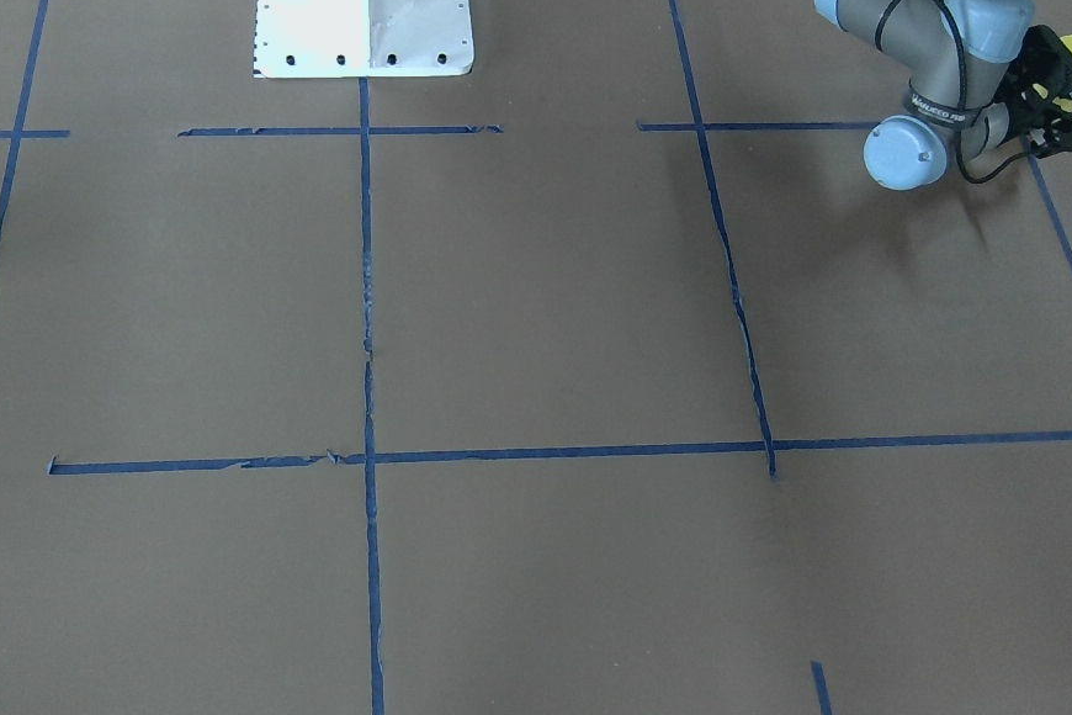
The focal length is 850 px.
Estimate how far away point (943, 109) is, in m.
0.823
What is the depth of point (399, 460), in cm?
83.6
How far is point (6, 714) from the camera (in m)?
0.730
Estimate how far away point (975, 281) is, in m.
0.960
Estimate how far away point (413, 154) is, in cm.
98.2
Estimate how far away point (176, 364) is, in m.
0.874
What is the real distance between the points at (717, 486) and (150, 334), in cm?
59.3
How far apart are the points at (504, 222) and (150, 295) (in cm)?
39.3
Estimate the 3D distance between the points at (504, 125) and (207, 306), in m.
0.408
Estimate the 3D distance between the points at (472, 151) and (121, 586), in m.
0.598
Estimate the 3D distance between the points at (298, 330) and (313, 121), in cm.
27.8
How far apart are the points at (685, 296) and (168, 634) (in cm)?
62.2
